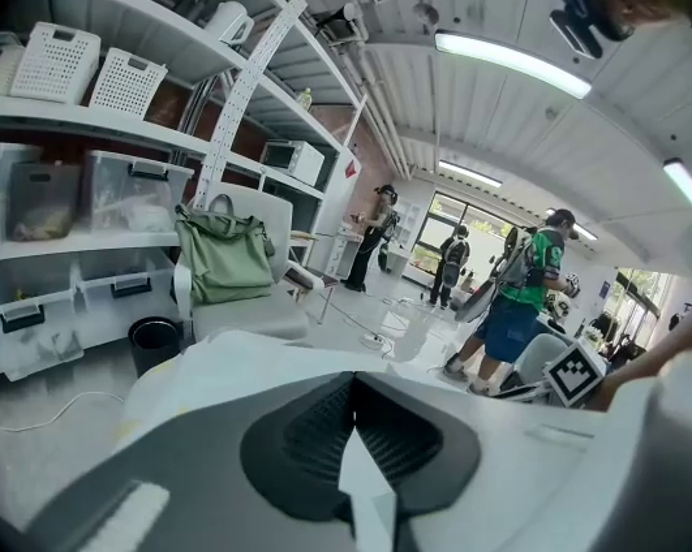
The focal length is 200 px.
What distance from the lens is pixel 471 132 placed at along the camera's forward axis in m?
2.262

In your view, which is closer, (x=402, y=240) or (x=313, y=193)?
(x=313, y=193)

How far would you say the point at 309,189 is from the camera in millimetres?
1391

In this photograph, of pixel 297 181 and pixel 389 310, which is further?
pixel 389 310

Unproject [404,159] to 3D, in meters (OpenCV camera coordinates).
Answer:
(1.186, -2.414, 3.614)

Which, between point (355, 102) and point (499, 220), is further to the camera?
point (499, 220)

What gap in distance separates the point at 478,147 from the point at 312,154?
299.8 cm

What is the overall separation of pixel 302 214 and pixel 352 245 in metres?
1.580

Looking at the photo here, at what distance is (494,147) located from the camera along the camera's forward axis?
229.9cm

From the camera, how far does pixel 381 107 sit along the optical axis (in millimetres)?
2089

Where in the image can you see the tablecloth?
(244, 359)

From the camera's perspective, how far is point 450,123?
7.559 ft

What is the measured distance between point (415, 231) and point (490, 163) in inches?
95.62

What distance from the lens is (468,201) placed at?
13.737 feet

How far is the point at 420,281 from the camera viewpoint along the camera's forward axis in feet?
16.647

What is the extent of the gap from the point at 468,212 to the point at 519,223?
1.297m

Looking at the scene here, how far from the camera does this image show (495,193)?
12.005 feet

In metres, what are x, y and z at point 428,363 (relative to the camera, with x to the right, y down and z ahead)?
(0.736, 0.796, 1.597)
